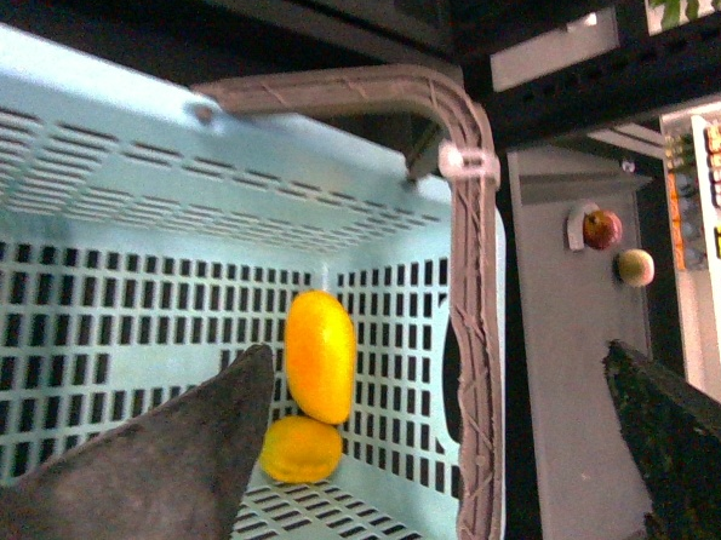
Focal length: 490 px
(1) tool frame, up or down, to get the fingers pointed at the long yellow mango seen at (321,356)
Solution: down
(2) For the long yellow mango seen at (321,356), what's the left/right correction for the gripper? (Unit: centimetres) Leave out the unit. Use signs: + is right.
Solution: -6.6
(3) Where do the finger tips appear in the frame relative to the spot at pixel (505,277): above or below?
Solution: Below
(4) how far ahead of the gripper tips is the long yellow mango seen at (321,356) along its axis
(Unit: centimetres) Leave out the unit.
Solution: 24.6
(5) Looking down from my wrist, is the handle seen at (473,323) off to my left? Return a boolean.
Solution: False
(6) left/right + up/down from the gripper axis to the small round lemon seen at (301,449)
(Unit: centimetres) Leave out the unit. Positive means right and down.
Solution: (-8.2, 28.3)
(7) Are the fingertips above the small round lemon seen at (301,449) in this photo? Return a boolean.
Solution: True
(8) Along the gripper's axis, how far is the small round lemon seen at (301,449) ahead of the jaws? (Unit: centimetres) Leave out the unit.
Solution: 19.9
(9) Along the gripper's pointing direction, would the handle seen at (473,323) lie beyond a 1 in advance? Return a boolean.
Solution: True
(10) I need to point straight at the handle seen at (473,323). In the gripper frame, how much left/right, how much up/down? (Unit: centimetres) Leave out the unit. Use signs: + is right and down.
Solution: (2.2, 3.8)
